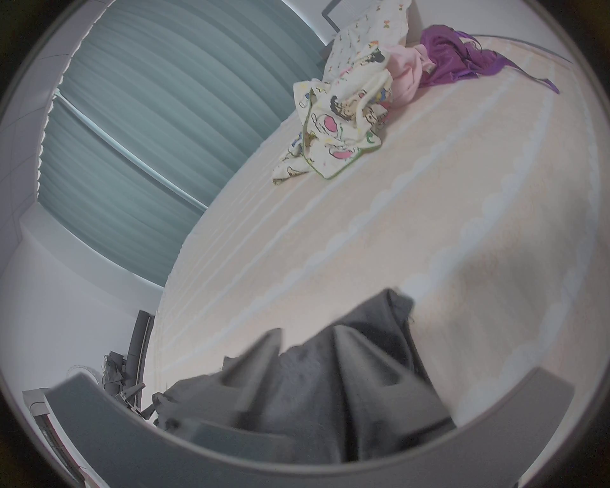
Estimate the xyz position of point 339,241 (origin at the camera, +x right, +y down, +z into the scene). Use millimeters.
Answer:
(33, -3, 152)

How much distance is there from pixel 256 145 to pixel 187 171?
65.8 cm

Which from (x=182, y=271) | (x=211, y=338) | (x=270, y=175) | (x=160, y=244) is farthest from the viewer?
(x=160, y=244)

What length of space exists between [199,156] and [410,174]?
5.200 feet

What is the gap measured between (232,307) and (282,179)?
0.250m

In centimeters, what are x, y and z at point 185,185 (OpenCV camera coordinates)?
(-109.8, -54.3, 126.8)

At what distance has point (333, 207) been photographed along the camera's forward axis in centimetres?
18.2

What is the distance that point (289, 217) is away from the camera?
0.766 feet

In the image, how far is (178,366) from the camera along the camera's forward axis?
262 mm

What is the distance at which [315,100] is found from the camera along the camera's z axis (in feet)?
0.760

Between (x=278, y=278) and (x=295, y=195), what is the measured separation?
0.452 ft

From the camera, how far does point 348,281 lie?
12.7cm

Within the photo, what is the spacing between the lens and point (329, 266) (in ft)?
0.480

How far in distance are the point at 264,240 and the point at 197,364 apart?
9.80 inches

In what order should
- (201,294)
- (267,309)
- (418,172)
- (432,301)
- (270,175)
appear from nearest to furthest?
(432,301), (418,172), (267,309), (201,294), (270,175)

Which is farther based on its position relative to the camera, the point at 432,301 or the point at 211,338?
the point at 211,338

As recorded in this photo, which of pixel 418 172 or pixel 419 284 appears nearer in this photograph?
pixel 419 284

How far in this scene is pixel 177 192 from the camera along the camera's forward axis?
1.272 metres

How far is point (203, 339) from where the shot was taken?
0.778ft

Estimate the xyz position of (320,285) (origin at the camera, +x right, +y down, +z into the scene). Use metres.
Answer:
(0.014, 0.036, 0.143)

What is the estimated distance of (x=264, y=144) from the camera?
0.878m

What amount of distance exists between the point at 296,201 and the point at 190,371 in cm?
36.0

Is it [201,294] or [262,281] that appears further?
[201,294]
